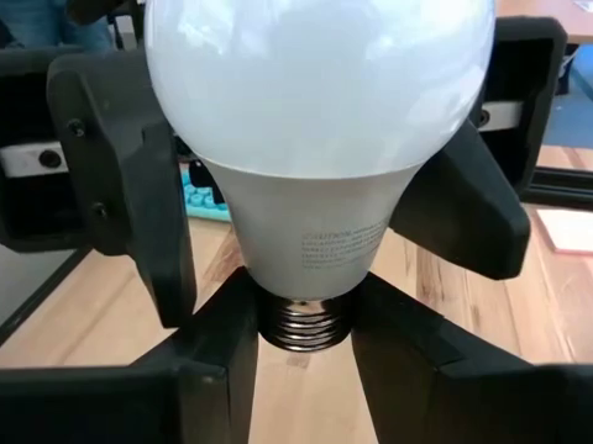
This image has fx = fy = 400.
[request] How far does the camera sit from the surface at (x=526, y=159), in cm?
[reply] approximately 15.2 cm
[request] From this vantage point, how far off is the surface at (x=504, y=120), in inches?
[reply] approximately 5.8 in
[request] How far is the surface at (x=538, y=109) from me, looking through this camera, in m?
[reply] approximately 0.144 m
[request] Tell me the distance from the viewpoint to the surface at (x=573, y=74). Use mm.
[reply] approximately 3277 mm
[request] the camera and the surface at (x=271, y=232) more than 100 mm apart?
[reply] no
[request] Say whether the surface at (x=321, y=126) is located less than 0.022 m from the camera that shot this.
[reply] no
